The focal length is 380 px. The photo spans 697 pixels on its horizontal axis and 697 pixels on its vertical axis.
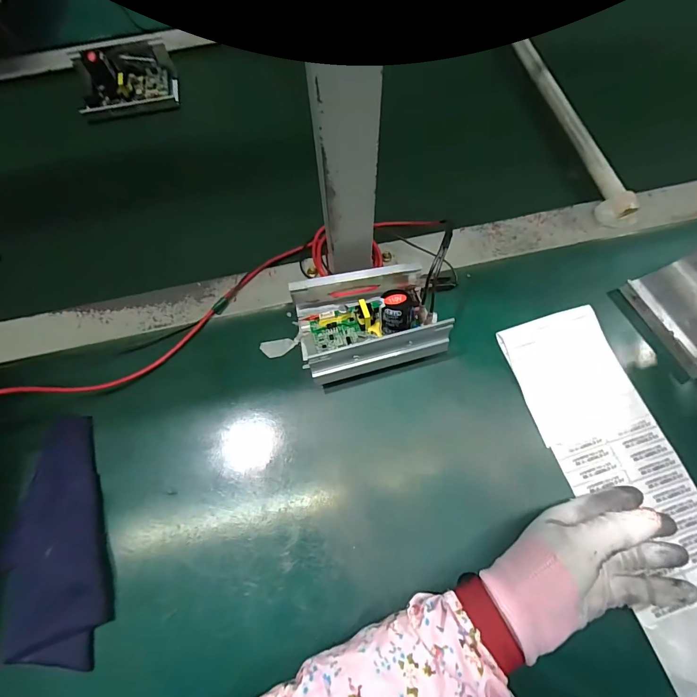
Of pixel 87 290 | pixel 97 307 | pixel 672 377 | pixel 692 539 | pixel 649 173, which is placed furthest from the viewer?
pixel 649 173

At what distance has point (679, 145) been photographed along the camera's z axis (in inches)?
45.12

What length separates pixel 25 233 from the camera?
0.571m

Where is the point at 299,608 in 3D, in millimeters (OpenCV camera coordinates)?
(-41, 214, 311)

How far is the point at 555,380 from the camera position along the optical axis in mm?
368

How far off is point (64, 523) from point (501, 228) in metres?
0.522

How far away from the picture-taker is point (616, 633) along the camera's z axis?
0.294 metres

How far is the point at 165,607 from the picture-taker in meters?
0.320

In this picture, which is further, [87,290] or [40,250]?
[87,290]

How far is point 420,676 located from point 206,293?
38.1cm

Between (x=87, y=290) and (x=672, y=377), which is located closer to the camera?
(x=672, y=377)

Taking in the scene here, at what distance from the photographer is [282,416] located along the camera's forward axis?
0.374m

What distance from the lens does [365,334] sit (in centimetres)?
36.6

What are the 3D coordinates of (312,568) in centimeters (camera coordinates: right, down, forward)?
(-3.1, 18.6, 32.1)

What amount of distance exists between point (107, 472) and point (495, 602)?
1.123ft

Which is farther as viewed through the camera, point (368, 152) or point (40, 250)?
point (40, 250)

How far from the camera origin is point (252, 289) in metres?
0.417

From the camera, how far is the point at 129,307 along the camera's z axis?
16.23 inches

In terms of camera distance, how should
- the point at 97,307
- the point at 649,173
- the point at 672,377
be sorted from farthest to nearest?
the point at 649,173
the point at 97,307
the point at 672,377

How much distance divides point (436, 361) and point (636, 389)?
0.191m

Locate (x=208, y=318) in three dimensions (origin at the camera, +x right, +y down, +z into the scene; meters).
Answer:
(-0.150, -0.031, 0.403)

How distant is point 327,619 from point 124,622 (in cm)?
17.1

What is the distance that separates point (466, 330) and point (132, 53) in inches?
23.31
